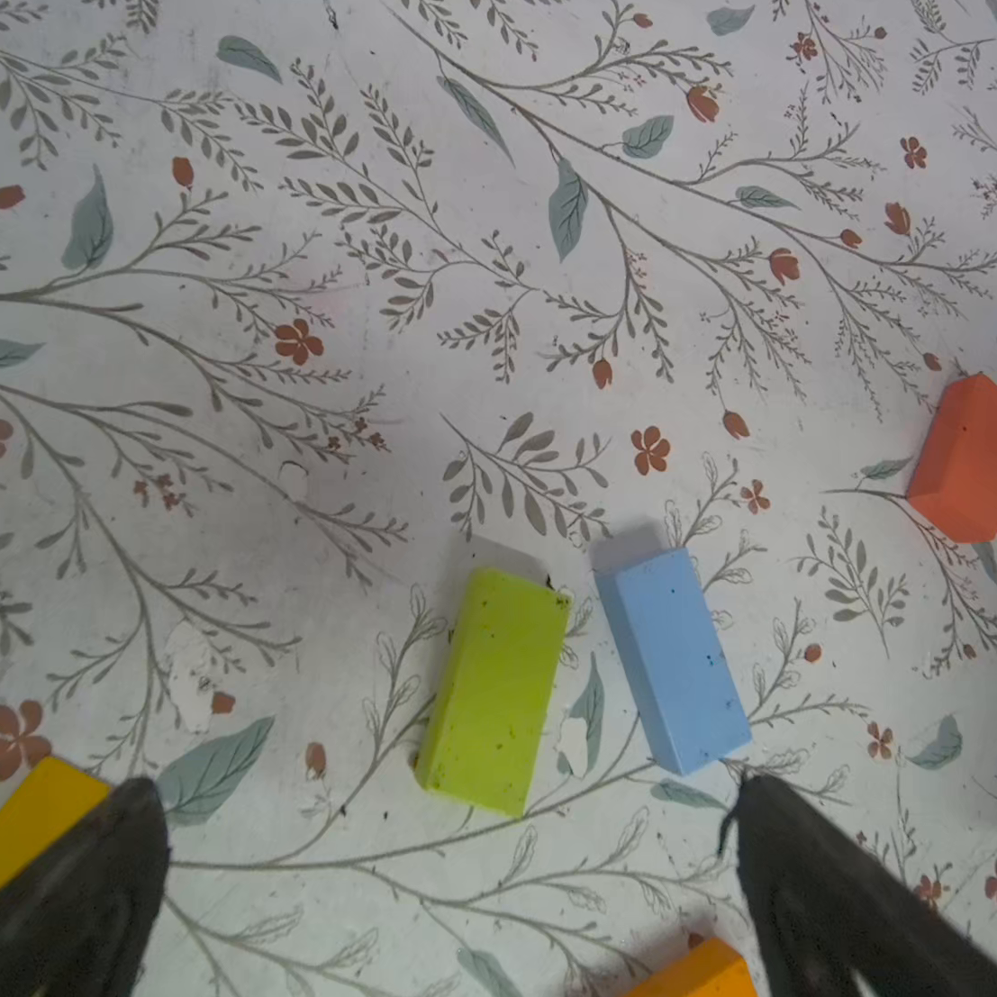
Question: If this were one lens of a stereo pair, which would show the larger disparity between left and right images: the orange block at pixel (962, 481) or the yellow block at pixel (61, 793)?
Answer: the yellow block

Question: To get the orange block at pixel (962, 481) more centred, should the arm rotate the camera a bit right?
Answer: yes

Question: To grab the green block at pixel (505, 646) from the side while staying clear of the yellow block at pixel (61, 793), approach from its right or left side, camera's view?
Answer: right

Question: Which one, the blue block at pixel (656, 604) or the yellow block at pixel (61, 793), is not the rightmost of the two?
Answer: the yellow block

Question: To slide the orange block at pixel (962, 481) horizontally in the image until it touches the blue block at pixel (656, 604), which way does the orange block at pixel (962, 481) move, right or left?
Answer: left

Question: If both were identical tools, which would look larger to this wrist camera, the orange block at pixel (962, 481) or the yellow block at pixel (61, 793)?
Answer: the yellow block

